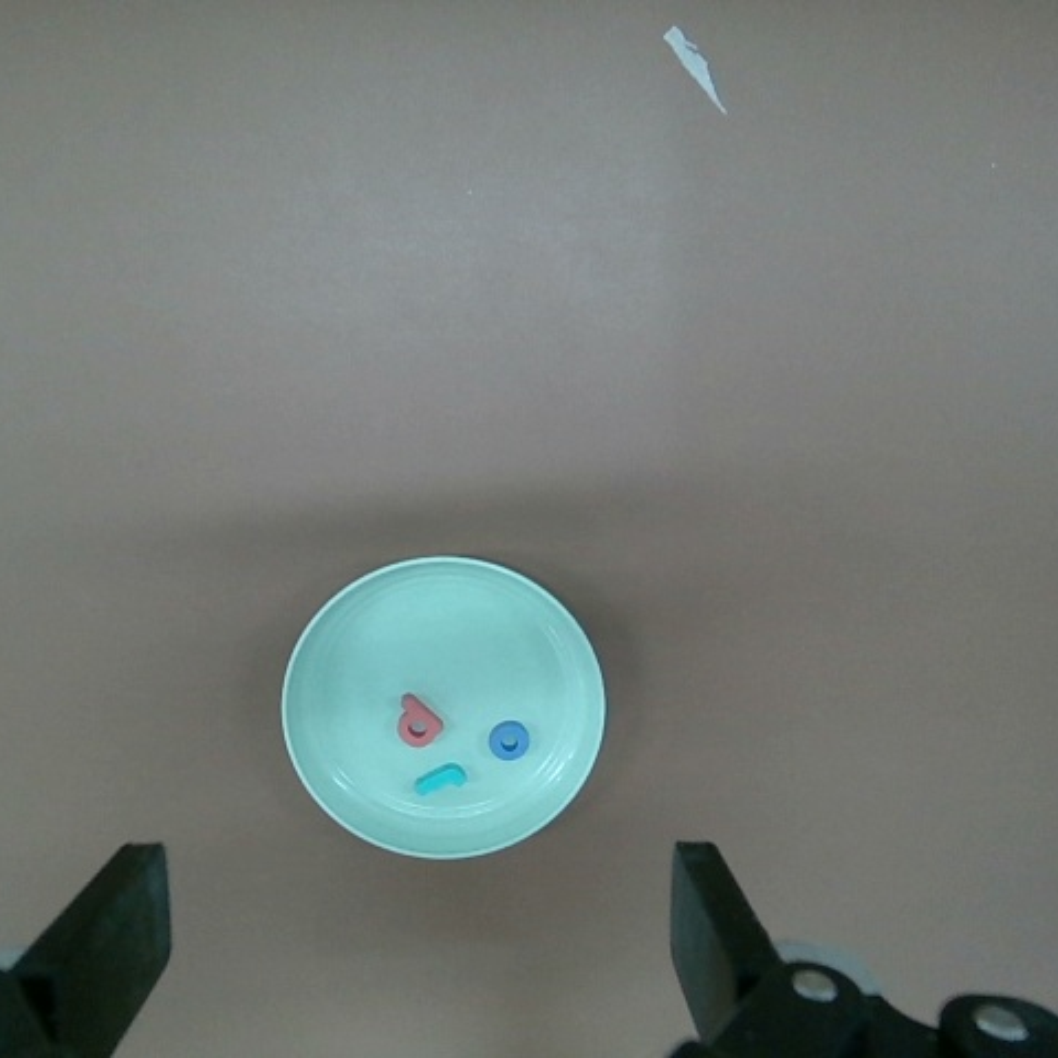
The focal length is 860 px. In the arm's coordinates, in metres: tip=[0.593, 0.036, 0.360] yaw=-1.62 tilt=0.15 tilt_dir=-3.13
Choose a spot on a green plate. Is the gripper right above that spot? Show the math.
Green plate: pixel (360, 662)
Going straight down, the gripper lands at: (453, 500)
Error right in the picture ≈ -0.061 m
Error up in the picture ≈ -0.101 m
Picture right, in the arm's axes = (cos(yaw), sin(yaw)) = (cos(-1.62), sin(-1.62)) = (-0.049, -0.999)
Picture up, in the arm's axes = (-sin(yaw), cos(yaw)) = (0.999, -0.049)
Move = error right × picture right + error up × picture up = -0.061 × (-0.049, -0.999) + (-0.101) × (0.999, -0.049) = (-0.098, 0.066) m
Goal = tip + move = (0.593, 0.036) + (-0.098, 0.066) = (0.495, 0.102) m
Length of the move = √((-0.098)² + 0.066²) = 0.118 m
Lined up (within 0.02 m)? 0.118 ≥ 0.02, so no
